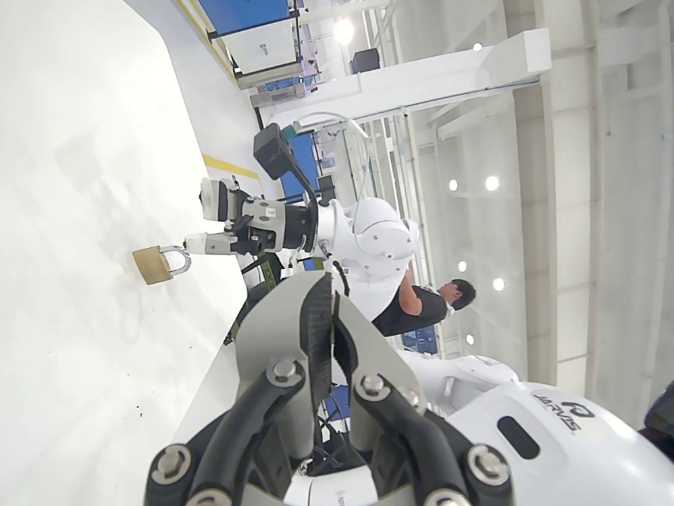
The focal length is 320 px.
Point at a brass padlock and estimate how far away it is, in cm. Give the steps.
Position in the image: (153, 266)
Edges: (159, 246), (167, 280)
Size in the image = sqrt((167 - 159)**2 + (280 - 246)**2) = 35 px
Actual size ~ 4.3 cm
Depth = focal length * actual size / size in the image = 320 * 4.3 / 35 = 39.3 cm
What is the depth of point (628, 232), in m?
2.90
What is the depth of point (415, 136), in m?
5.43
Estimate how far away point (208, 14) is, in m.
3.27
